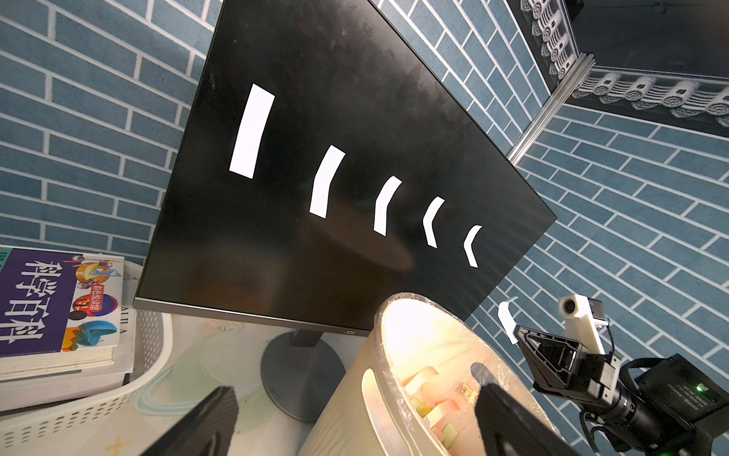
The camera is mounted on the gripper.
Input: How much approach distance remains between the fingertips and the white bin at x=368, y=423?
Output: 9.7 cm
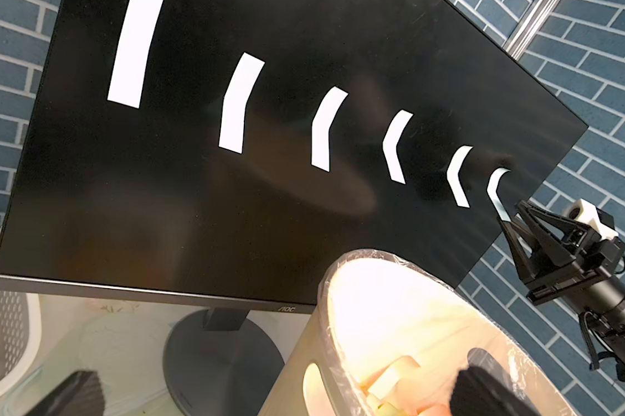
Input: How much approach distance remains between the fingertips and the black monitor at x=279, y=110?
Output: 24.7 cm
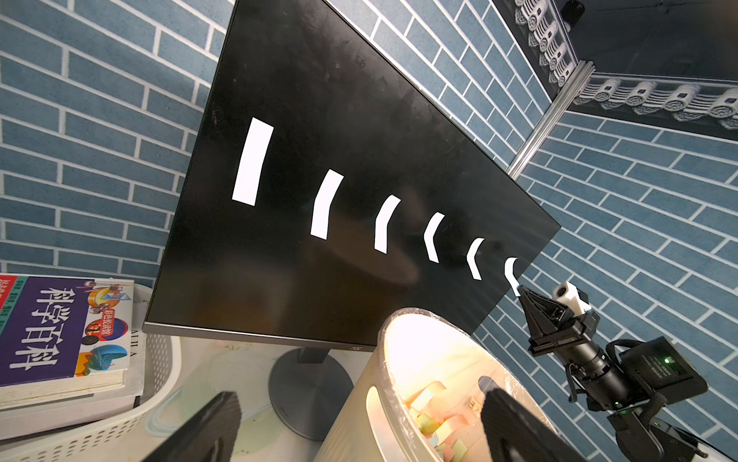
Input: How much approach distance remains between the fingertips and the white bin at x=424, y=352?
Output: 24.2 cm
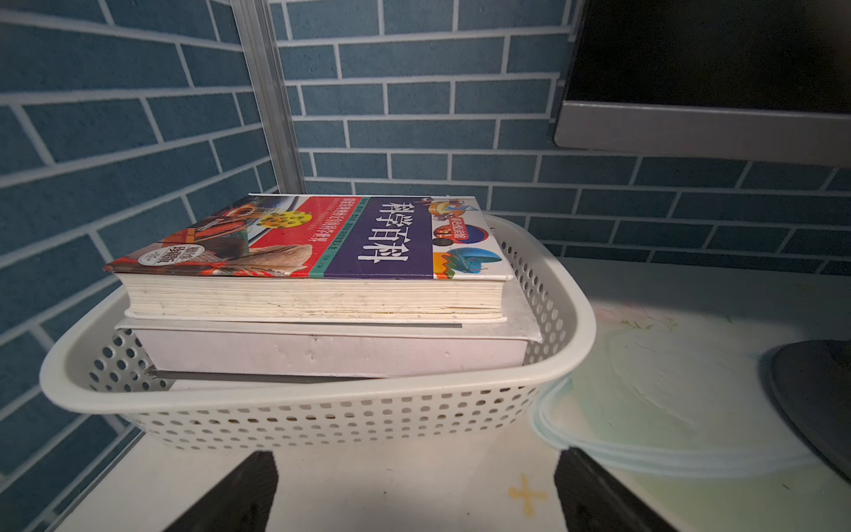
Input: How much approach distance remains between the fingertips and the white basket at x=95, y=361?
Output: 9.4 cm
